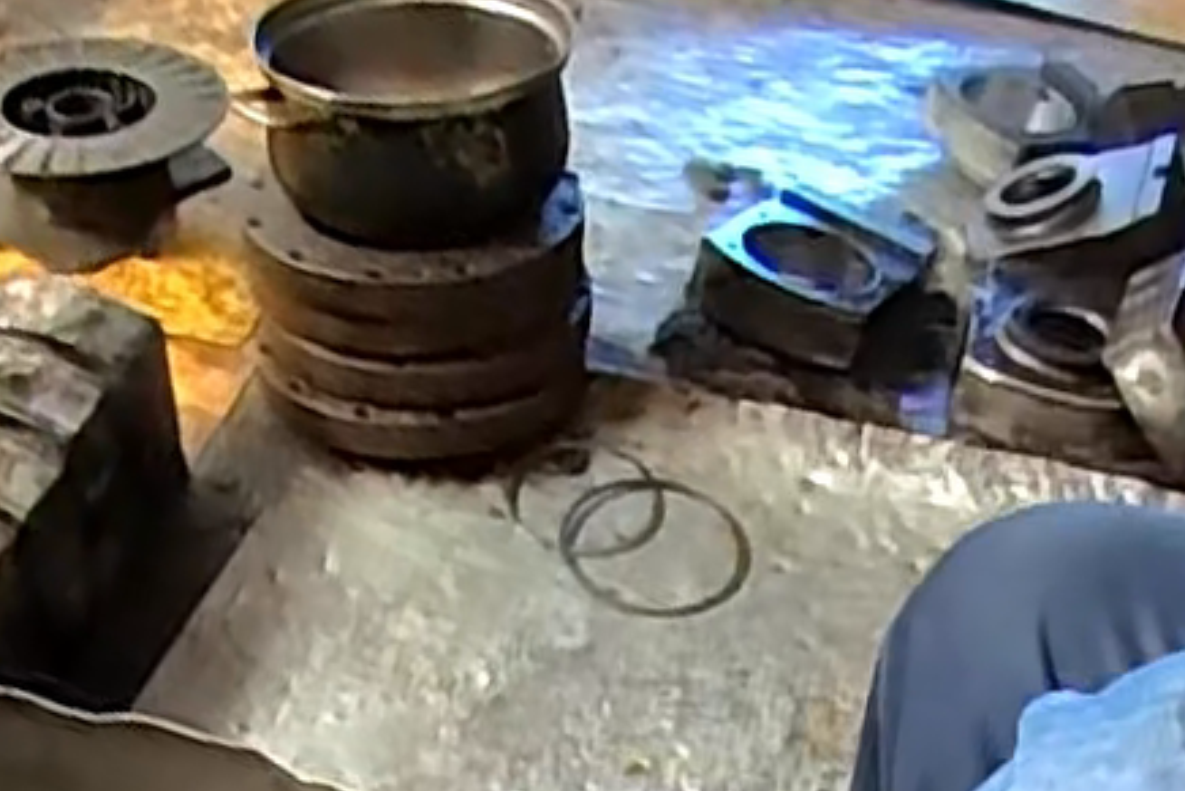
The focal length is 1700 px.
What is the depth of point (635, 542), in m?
1.25
